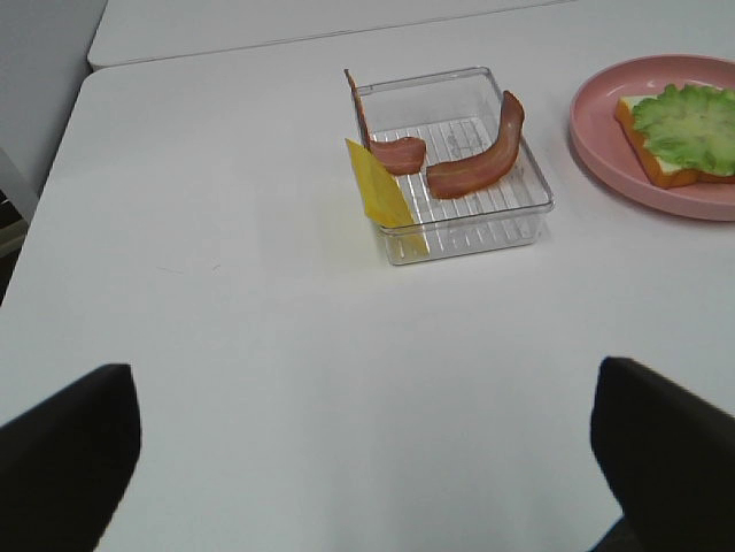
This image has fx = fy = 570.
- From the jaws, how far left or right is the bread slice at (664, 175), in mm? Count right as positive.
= +246
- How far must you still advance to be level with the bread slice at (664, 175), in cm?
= 34.8
